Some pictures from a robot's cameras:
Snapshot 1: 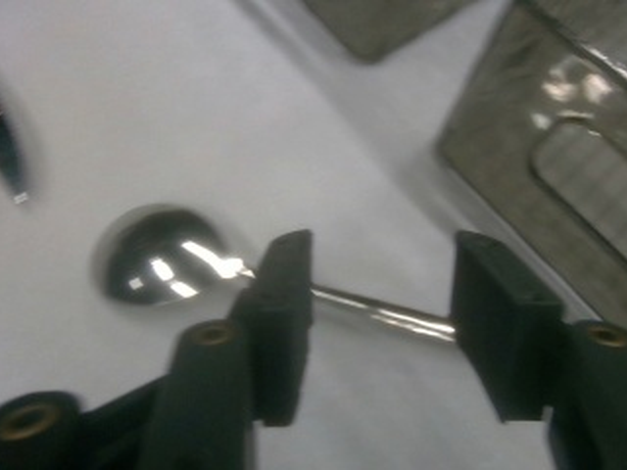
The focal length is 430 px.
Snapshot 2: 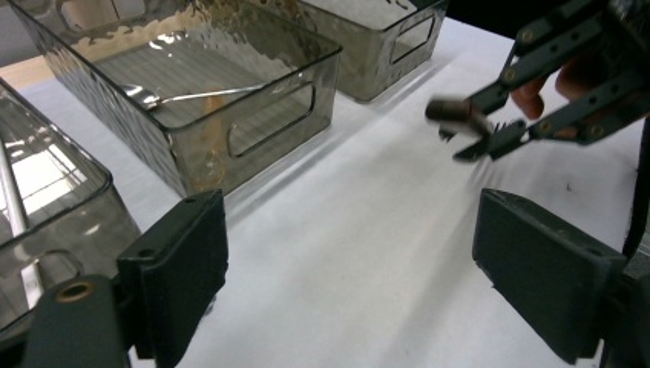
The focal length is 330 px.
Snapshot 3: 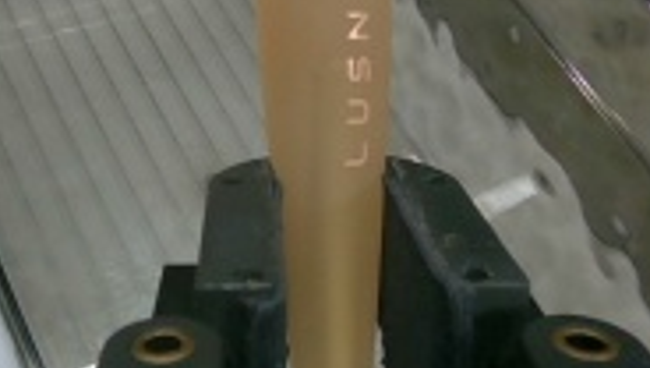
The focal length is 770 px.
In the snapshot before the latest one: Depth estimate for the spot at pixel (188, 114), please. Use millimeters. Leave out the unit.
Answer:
309
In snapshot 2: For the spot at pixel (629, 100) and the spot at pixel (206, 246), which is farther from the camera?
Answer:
spot at pixel (629, 100)
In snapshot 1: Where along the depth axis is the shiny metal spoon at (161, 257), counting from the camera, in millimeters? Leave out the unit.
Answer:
152
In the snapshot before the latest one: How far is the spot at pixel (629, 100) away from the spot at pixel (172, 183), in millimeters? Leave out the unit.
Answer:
272
